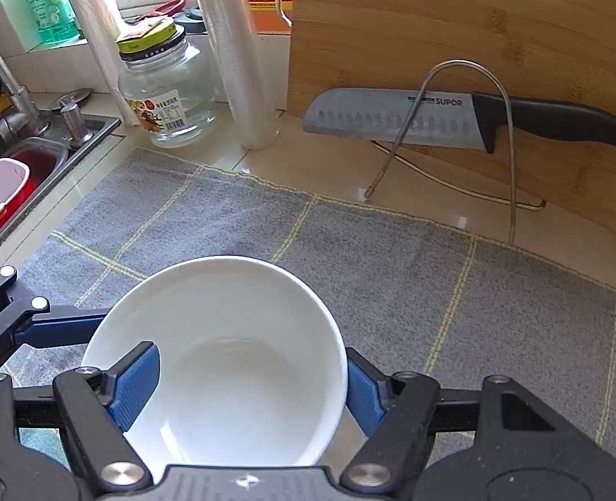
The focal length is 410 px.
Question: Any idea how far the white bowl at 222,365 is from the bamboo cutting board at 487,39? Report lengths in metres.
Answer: 0.290 m

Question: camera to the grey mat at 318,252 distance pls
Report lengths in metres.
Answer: I'd say 0.358 m.

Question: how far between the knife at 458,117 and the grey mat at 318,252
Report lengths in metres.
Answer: It comes to 0.163 m.

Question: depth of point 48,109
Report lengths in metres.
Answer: 0.652 m.

